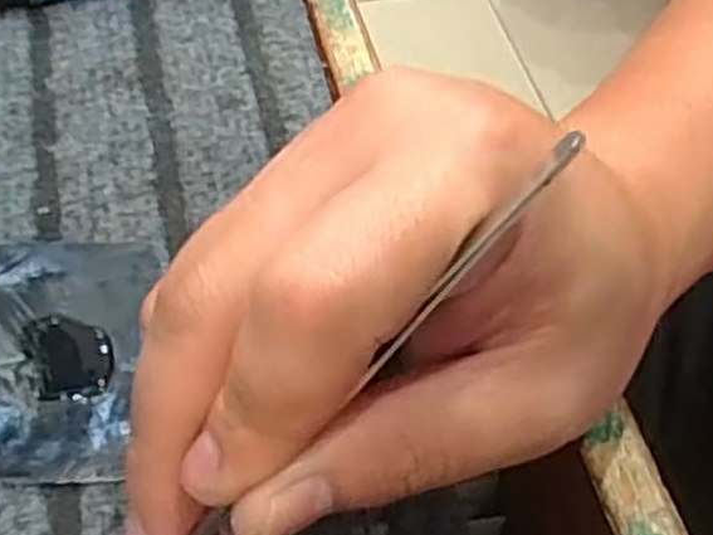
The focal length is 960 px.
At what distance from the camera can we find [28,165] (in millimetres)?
307

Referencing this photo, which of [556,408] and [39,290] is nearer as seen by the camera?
[556,408]

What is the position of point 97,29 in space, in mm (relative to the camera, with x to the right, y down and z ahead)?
(-90, -82, 352)

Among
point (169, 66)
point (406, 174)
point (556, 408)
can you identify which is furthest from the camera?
point (169, 66)

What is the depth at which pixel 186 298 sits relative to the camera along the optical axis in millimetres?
179

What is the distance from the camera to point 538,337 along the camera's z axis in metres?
0.190

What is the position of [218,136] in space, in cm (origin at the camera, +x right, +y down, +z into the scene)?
(-4.4, -4.1, 31.7)

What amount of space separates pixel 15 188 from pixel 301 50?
109 mm

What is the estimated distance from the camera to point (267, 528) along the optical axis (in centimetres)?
17.2

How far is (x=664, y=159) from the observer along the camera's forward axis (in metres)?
0.253

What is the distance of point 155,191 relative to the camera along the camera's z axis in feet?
0.981

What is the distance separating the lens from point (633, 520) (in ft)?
0.753

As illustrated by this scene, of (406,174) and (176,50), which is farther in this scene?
(176,50)

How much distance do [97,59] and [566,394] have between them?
22.0 cm

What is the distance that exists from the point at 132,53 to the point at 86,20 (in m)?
0.025

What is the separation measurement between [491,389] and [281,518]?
0.048 m

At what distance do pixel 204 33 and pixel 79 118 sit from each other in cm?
5.9

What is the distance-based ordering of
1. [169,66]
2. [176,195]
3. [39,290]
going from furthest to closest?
[169,66], [176,195], [39,290]

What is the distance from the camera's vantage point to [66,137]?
0.315 metres

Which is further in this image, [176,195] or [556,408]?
[176,195]

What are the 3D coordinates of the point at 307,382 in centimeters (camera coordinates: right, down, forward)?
(-0.8, 1.9, 15.7)

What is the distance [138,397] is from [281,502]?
0.114ft

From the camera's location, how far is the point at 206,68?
339mm
